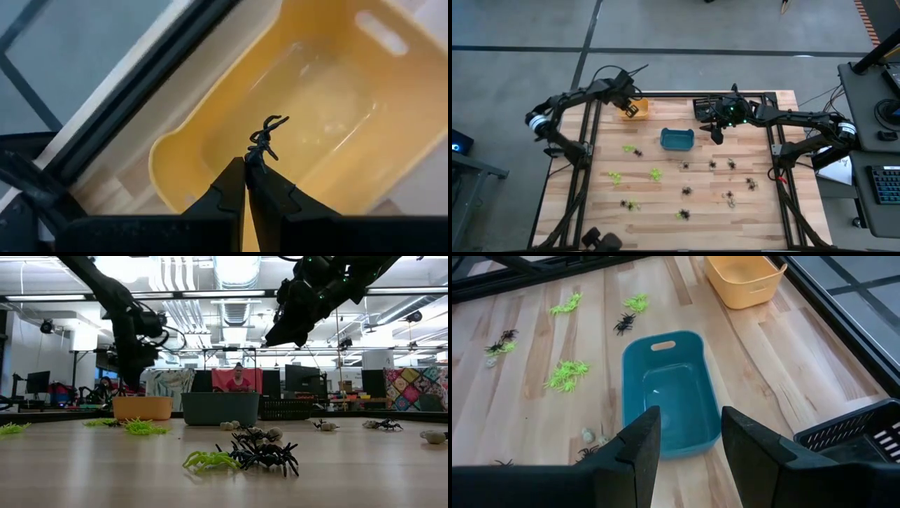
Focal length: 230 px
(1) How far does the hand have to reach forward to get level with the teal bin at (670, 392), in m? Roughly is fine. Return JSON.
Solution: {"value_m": 0.19}
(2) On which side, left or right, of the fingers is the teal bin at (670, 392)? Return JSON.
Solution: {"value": "left"}
